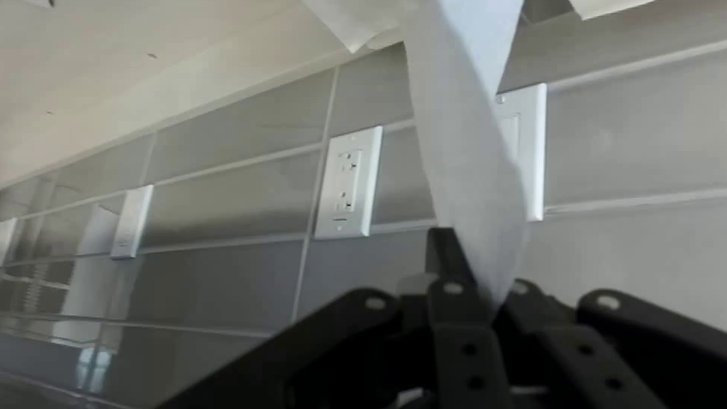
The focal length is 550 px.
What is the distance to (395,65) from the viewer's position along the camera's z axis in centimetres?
56.2

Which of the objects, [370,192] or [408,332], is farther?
[370,192]

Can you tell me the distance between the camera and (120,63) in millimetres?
903

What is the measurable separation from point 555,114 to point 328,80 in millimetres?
282

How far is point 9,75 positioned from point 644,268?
108.8cm

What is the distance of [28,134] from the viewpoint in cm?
126.9

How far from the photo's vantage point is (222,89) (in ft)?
2.50

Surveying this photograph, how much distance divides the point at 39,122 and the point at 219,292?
82.6 cm

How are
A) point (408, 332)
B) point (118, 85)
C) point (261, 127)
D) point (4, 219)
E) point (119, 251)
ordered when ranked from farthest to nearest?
point (4, 219)
point (118, 85)
point (119, 251)
point (261, 127)
point (408, 332)

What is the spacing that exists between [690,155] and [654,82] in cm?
6.2

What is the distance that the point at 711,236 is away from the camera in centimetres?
33.1

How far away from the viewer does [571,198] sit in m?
0.40

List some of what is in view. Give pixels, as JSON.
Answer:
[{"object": "towel", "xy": [467, 121]}]

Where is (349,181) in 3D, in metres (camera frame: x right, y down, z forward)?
(-0.014, -0.023, 0.545)

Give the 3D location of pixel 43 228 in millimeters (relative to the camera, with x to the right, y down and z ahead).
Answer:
(-625, 48, 1063)

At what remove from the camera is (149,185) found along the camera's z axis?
0.83 m

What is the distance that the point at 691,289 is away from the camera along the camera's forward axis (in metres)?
0.33

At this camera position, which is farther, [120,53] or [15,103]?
[15,103]
